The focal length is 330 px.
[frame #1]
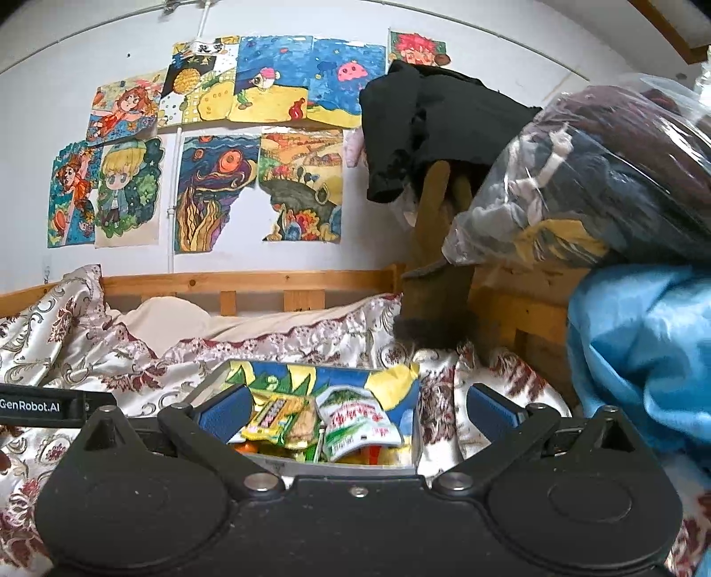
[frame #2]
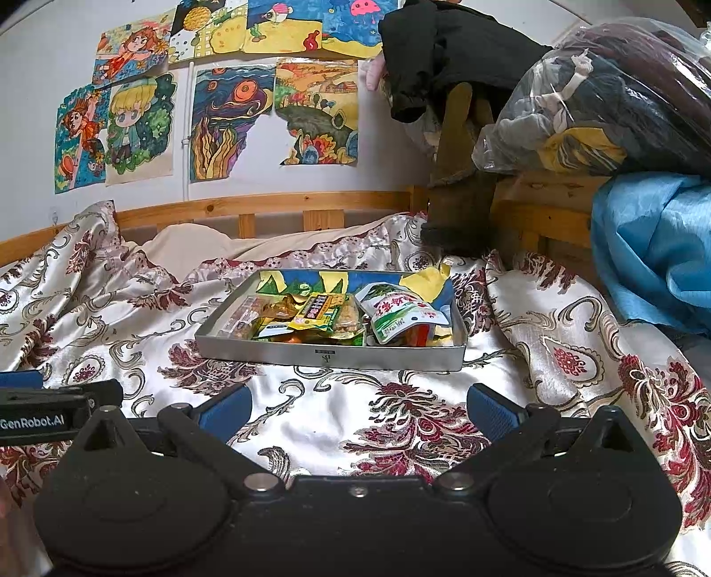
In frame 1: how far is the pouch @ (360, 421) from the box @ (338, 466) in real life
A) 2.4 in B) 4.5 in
A) 2.4 in
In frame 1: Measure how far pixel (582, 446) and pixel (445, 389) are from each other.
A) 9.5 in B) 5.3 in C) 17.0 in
C) 17.0 in
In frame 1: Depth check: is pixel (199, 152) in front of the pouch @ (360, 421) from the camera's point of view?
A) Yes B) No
B) No
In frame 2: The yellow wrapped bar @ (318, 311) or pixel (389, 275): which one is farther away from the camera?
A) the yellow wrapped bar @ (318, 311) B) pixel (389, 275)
B) pixel (389, 275)
